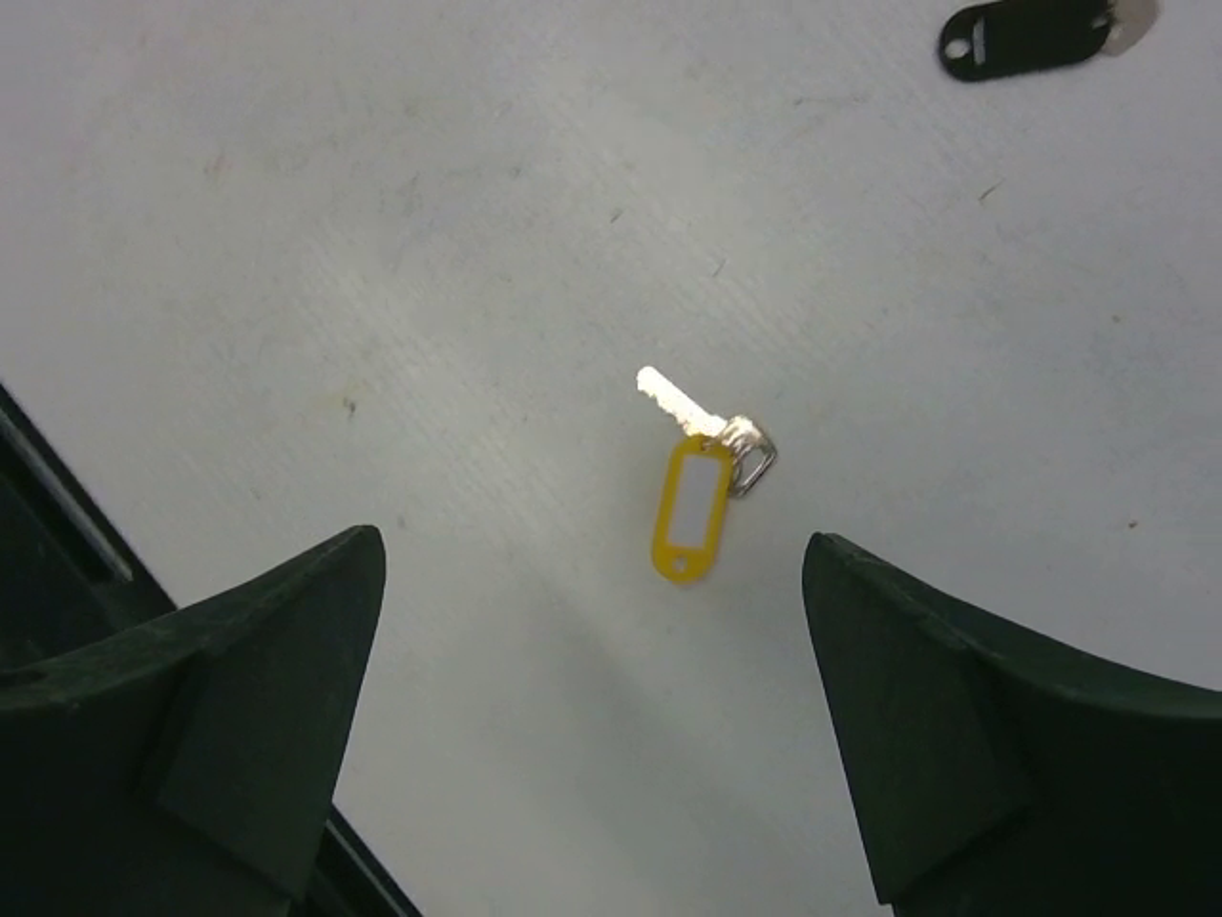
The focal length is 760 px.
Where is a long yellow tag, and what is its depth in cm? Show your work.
Position in the image: (684, 533)
Endpoints: (677, 582), (706, 438)
Size in the image = sqrt((706 - 677)^2 + (582 - 438)^2) = 147 px
Actual size ≈ 4.7 cm
Depth = focal length * actual size / size in the image = 760 * 4.7 / 147 = 24.3 cm
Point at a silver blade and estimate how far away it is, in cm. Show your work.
Position in the image: (694, 419)
Endpoints: (637, 377), (716, 435)
Size in the image = sqrt((716 - 637)^2 + (435 - 377)^2) = 98 px
Actual size ≈ 3.3 cm
Depth = focal length * actual size / size in the image = 760 * 3.3 / 98 = 25.6 cm
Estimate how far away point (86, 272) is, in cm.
28.4
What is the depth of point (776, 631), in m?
0.25
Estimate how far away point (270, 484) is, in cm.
27.9
